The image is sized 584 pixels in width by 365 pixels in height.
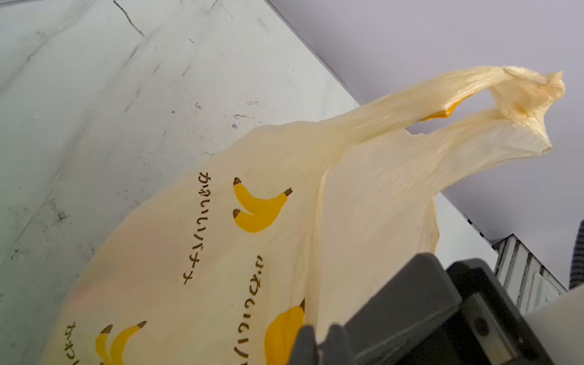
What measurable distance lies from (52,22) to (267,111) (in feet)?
0.989

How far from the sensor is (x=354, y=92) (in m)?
0.814

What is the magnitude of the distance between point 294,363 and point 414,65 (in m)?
0.706

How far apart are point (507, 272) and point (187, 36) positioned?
2.127ft

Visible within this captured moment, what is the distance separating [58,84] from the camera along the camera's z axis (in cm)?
49.4

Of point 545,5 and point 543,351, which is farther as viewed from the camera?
point 545,5

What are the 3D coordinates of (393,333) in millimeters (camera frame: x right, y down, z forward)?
(30, 40, 124)

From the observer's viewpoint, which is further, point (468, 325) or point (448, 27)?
point (448, 27)

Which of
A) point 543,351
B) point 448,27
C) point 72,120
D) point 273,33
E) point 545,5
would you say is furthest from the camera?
point 273,33

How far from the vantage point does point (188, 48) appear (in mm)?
616

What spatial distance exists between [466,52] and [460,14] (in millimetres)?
59

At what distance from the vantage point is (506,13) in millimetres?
586

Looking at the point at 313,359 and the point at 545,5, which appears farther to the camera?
the point at 545,5

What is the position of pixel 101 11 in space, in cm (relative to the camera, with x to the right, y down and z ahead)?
(-26.6, -22.8, 57.3)

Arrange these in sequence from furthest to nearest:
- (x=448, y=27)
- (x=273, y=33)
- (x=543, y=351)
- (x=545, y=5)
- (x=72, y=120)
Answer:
1. (x=273, y=33)
2. (x=448, y=27)
3. (x=545, y=5)
4. (x=72, y=120)
5. (x=543, y=351)

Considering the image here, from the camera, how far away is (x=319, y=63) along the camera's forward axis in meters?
0.751

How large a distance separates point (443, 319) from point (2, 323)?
37.6cm

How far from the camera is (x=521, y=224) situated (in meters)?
0.742

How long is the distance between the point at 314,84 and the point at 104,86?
340 millimetres

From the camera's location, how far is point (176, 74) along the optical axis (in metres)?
0.582

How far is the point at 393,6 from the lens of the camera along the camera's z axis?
68.5 cm

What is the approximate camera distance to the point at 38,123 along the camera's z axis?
46.3 centimetres

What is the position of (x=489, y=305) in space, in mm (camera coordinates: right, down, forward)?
(70, 40, 147)
